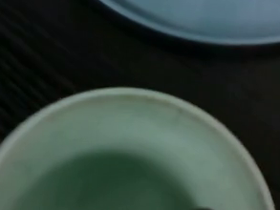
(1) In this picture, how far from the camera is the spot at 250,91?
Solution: roughly 241 mm
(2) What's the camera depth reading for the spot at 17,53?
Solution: roughly 239 mm
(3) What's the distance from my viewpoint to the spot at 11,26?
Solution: roughly 241 mm
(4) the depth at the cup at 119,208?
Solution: roughly 224 mm
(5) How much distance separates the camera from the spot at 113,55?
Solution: roughly 243 mm
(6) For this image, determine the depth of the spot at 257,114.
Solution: roughly 238 mm
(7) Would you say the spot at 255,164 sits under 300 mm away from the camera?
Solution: yes
